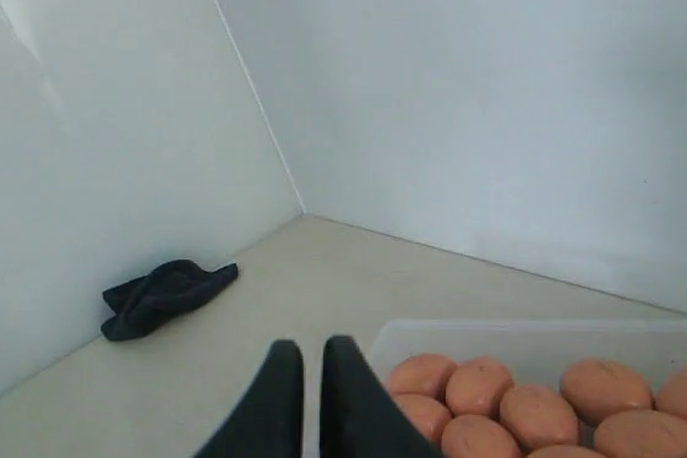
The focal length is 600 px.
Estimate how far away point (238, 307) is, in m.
0.81
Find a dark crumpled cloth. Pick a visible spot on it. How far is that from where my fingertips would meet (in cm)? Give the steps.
Where the fingertips would meet: pixel (308, 380), depth ≈ 12.0 cm
Dark crumpled cloth: pixel (161, 295), depth ≈ 85.8 cm
Forward = object depth − fingertip depth = 85.8 − 12.0 = 73.8 cm
Right of the fingertips ≈ -21.3 cm
Down from the fingertips ≈ 7.6 cm
Straight-line distance = √(forward² + right² + down²) = √(73.8² + (-21.3)² + 7.6²) = 77.2 cm
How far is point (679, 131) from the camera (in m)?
0.40
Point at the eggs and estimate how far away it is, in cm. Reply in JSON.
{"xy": [534, 435], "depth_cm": 36.3}
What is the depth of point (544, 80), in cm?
47.1
